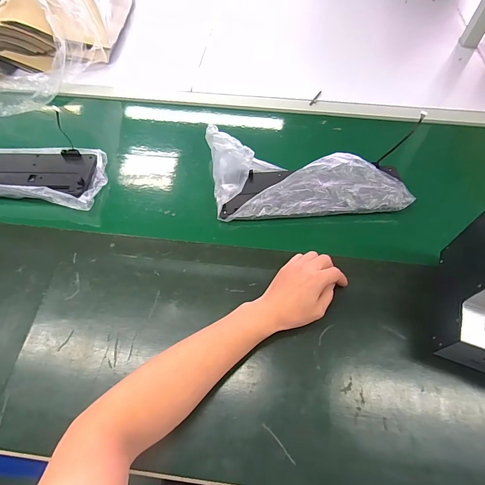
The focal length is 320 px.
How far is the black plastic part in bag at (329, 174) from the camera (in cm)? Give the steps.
Endpoints: (205, 130), (426, 116)
Actual size: about 42.7 cm
Size in pixels = sqrt((426 - 205)^2 + (130 - 116)^2) = 221 px
Depth = focal length * actual size / size in pixels = 320 * 42.7 / 221 = 61.8 cm
